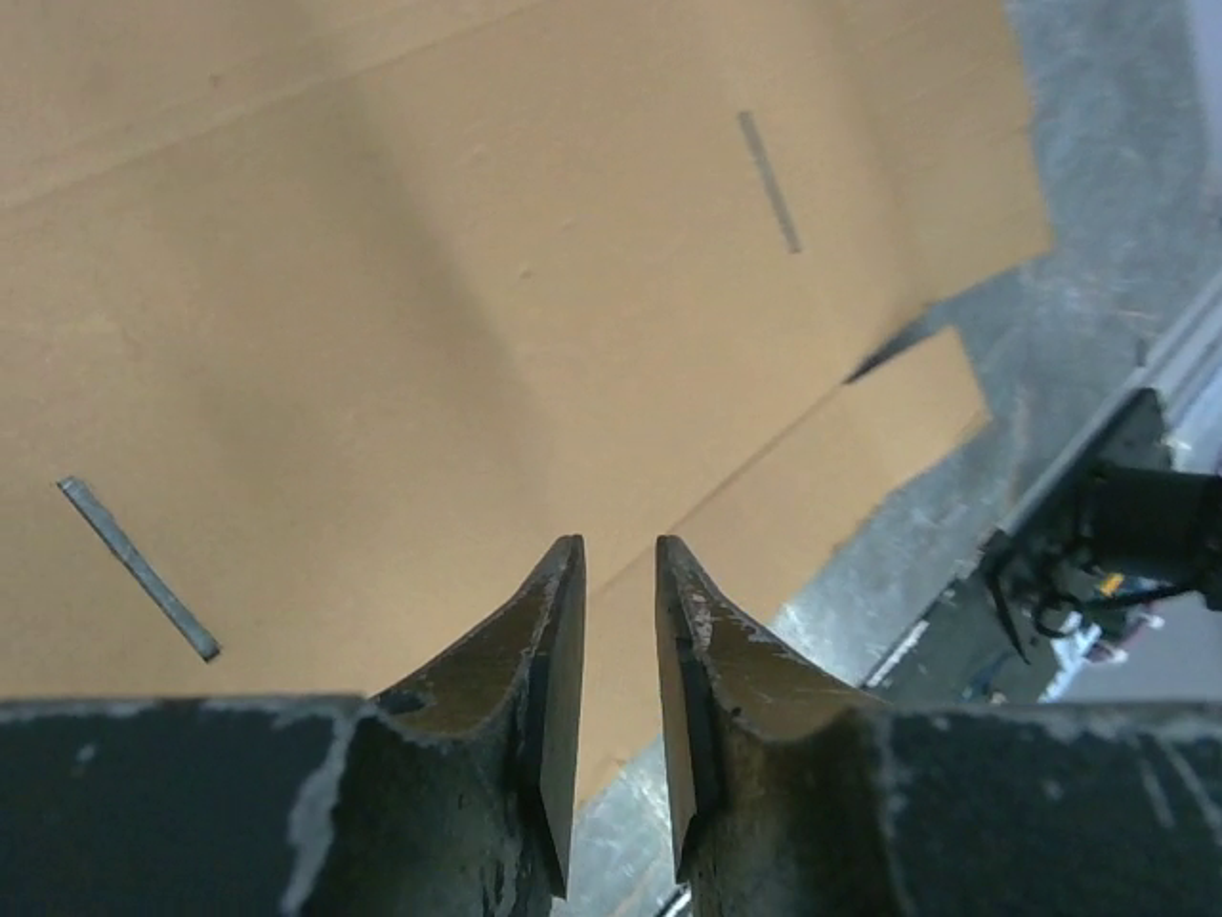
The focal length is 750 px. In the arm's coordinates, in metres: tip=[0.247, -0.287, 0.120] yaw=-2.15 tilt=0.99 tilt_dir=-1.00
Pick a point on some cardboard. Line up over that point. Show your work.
Cardboard: pixel (392, 295)
Spot straight below the gripper: (444, 515)
Gap right in the picture ≈ -0.017 m
Gap up in the picture ≈ 0.066 m
Picture right, in the arm's axes = (cos(yaw), sin(yaw)) = (cos(-2.15), sin(-2.15)) = (-0.547, -0.837)
Picture up, in the arm's axes = (-sin(yaw), cos(yaw)) = (0.837, -0.547)
Move = gap right * picture right + gap up * picture up = -0.017 * (-0.547, -0.837) + 0.066 * (0.837, -0.547) = (0.065, -0.022) m
Target = tip + move = (0.247, -0.287) + (0.065, -0.022) = (0.312, -0.309) m
Distance to move = sqrt(0.065^2 + (-0.022)^2) = 0.069 m
Lined up already (within 0.02 m)? 0.069 >= 0.02, so no
